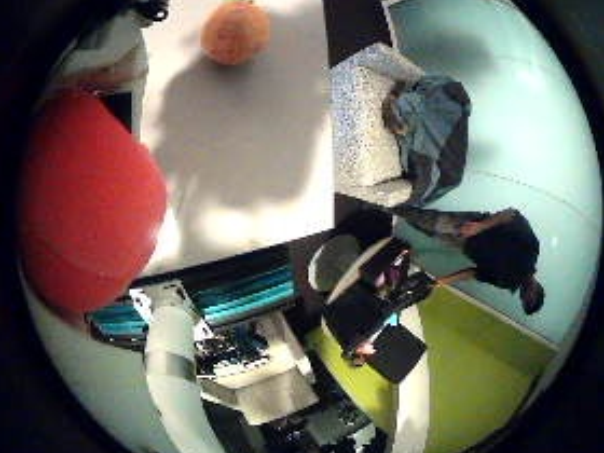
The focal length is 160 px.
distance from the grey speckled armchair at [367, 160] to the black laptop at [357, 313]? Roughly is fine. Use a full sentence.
As the crow flies, the grey speckled armchair at [367, 160] to the black laptop at [357, 313] is 78 centimeters.
